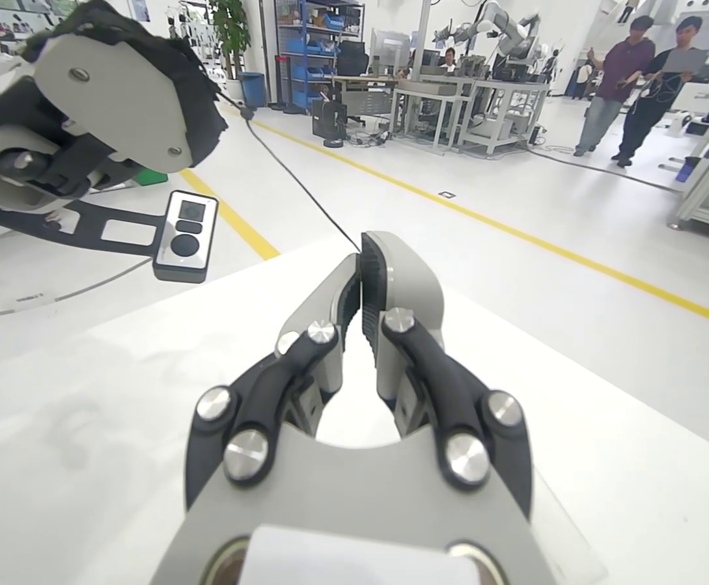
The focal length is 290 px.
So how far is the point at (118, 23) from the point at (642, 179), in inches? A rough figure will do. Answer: 172 inches.
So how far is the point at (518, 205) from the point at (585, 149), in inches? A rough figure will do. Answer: 87 inches.
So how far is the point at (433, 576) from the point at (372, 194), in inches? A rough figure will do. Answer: 96 inches.
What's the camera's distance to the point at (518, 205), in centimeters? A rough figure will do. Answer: 232 centimeters.
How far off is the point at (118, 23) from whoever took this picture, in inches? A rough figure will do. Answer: 4 inches.
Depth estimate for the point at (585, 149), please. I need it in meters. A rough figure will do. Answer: 3.41 meters.
